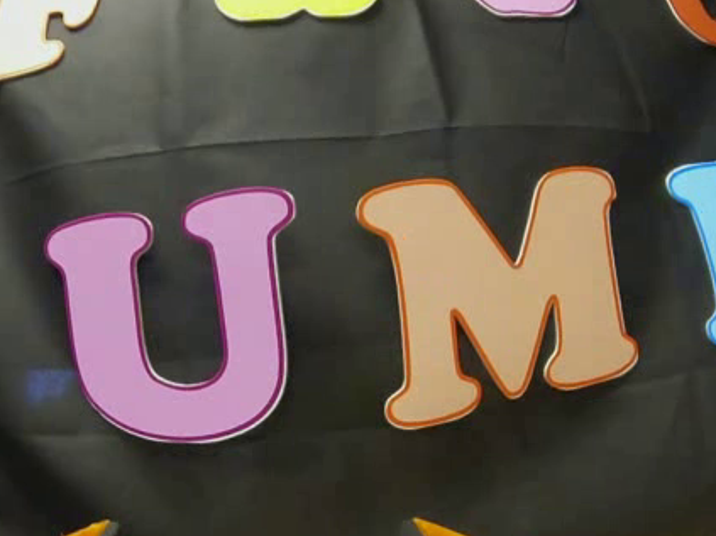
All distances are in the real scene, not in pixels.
**Question:** Point x=190, y=296 is how far from point x=505, y=210? Reply in plain English.
**Answer:** From point x=505, y=210 to point x=190, y=296 it is 413 mm.

**Question:** Point x=171, y=107 is how far from point x=151, y=115? Reply in plain English.
**Answer:** From point x=151, y=115 to point x=171, y=107 it is 30 mm.

**Question:** Point x=530, y=100 is how far from point x=121, y=465? Reply in plain English.
**Answer:** From point x=121, y=465 to point x=530, y=100 it is 779 mm.

**Question:** How far into the scene is point x=190, y=296, counting from the camera? Reply in plain English.
**Answer:** The camera sees point x=190, y=296 at a depth of 623 mm.

**Question:** Point x=530, y=100 — depth? Reply in plain English.
**Answer:** The camera is separated from point x=530, y=100 by 710 mm.

**Question:** I'd like the distance from the camera to point x=380, y=472. Reply in plain English.
**Answer:** The depth of point x=380, y=472 is 618 mm.

**Question:** point x=151, y=115 further than 300 mm from cam
(Y/N)
**Answer:** Y

**Question:** i need the depth for point x=171, y=107
Reply in plain English.
**Answer:** The scene depth at point x=171, y=107 is 655 mm.

